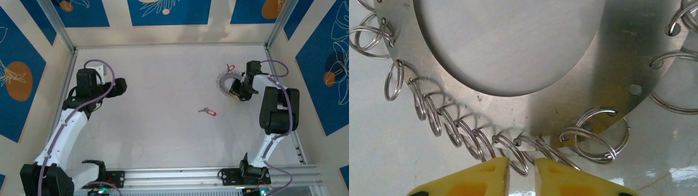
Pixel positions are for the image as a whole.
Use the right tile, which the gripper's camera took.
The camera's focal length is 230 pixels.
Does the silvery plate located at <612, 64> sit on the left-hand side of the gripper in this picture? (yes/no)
No.

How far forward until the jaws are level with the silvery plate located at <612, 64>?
~1.0cm.

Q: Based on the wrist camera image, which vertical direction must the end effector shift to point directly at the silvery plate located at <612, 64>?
Up.

